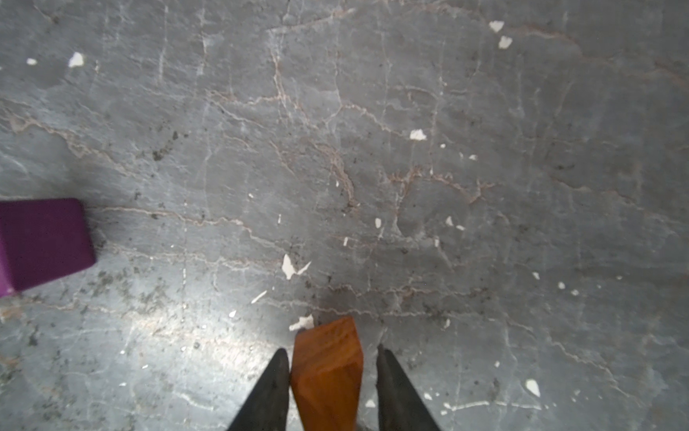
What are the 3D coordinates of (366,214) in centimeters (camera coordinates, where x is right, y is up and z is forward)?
(0.9, 0.1, 11.2)

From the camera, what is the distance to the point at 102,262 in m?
0.104

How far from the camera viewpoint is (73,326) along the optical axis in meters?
0.106

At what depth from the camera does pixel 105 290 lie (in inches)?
4.15

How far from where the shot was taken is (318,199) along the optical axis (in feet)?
0.361

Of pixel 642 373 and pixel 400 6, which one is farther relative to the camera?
pixel 642 373

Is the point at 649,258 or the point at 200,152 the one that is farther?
the point at 649,258

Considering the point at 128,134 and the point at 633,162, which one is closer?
the point at 128,134

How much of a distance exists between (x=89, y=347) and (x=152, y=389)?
30 mm

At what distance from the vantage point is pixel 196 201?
0.106 metres

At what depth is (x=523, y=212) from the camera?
0.119 meters

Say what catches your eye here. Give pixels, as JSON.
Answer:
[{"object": "orange wedge", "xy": [328, 382]}]

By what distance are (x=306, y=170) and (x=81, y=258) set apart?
90mm

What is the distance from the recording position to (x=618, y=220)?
0.123m

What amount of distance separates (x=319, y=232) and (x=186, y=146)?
62mm

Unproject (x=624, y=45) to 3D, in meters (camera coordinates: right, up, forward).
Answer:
(0.121, 0.068, 0.116)

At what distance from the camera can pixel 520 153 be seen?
4.57 inches
